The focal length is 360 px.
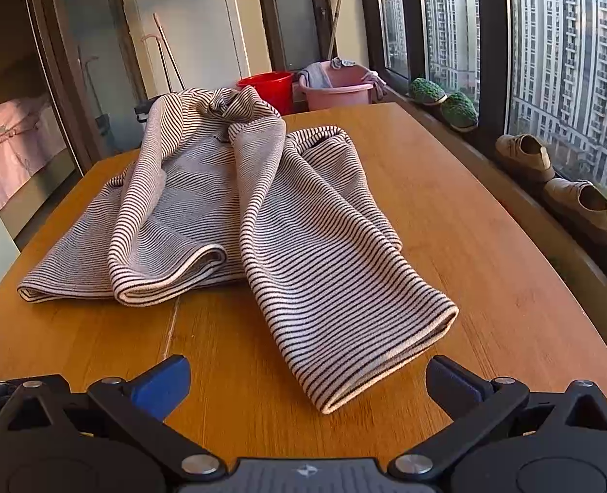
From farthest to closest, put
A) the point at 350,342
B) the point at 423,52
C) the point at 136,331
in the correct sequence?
the point at 423,52
the point at 136,331
the point at 350,342

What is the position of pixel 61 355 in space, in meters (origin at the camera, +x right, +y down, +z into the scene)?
(-0.194, 0.083, 0.233)

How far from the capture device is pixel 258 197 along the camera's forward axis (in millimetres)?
274

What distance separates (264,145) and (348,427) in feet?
0.926

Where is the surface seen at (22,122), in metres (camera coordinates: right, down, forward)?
(-1.502, -0.699, 1.417)

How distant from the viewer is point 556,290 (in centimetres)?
19.9

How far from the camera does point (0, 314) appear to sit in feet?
0.938

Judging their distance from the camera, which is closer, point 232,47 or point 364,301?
point 364,301

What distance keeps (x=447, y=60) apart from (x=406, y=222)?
4.531 feet

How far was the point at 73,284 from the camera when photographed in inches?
11.10

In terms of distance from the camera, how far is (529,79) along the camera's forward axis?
84.4 centimetres

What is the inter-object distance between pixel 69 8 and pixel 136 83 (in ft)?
2.469

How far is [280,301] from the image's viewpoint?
21.2 cm

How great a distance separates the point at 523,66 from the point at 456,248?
0.978 metres

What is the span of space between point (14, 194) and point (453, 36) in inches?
86.83

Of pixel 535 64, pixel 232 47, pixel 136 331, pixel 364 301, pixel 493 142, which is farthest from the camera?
pixel 232 47

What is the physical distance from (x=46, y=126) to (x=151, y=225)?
2119mm

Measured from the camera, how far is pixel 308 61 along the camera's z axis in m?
2.150

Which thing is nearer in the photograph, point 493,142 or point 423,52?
point 493,142

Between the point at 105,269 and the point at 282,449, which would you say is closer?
the point at 282,449

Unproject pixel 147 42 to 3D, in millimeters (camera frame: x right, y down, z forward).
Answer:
(-975, -1303, 1858)

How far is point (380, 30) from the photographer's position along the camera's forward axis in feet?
6.360

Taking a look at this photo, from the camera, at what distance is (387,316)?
0.190m
